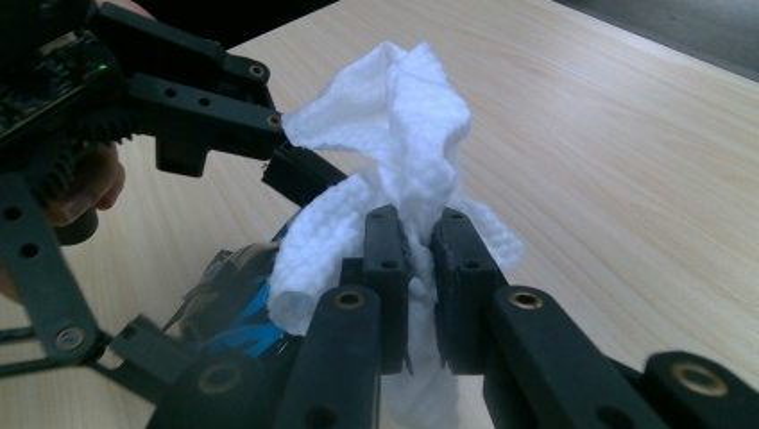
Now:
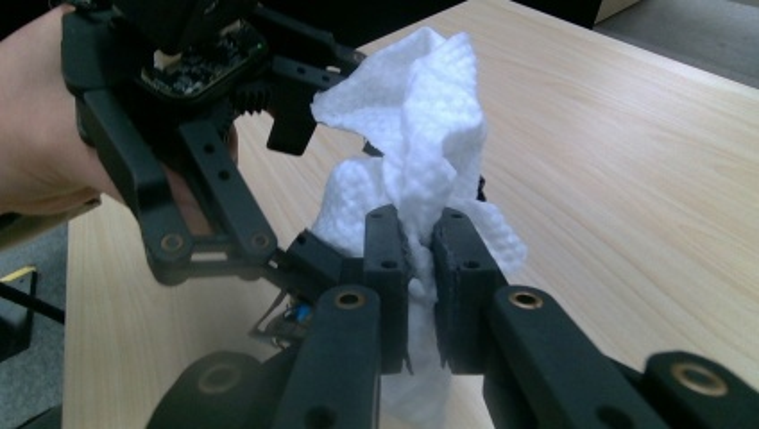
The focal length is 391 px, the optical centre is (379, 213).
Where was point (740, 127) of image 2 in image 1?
[689, 102]
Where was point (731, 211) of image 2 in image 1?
[679, 188]
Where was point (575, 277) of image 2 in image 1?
[528, 261]
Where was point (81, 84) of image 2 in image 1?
moved
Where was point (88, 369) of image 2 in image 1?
out of view
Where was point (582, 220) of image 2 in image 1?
[536, 201]
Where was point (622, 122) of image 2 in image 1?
[577, 96]
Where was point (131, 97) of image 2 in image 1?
out of view
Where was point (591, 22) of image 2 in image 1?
out of view
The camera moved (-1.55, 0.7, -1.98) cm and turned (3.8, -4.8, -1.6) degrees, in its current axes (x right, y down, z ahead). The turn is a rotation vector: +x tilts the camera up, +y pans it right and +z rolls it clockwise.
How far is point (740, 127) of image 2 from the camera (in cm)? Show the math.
Same point in image 1: (689, 102)
Lens distortion: small
Corrected for the turn = (689, 102) rotated by (-3.8, 4.8, 1.6) degrees = (743, 132)
Disparity in y = 132 - 127 = 5 px, too small to triangulate
Depth by eye ≈ 31.7 cm
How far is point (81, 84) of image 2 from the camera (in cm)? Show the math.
Same point in image 1: it moved, so can't triangulate
Depth by eye ≈ 10.8 cm
